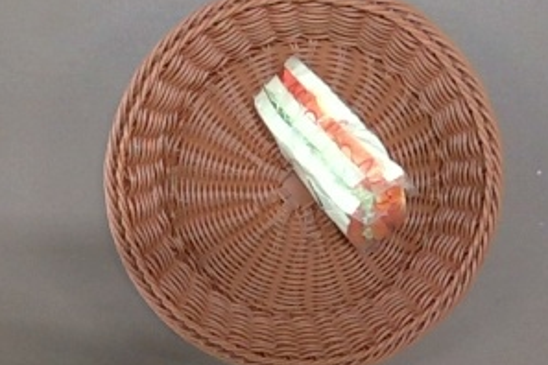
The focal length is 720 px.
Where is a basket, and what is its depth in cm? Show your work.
Location: (229, 247)
Endpoints: (106, 176), (500, 176)
Apparent size = 500 - 106 = 394 px
Actual size ≈ 28.9 cm
Depth = focal length · actual size / apparent size = 720 · 28.9 / 394 = 52.8 cm
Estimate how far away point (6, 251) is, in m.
0.603
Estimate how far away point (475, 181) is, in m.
0.534
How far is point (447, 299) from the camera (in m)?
0.550
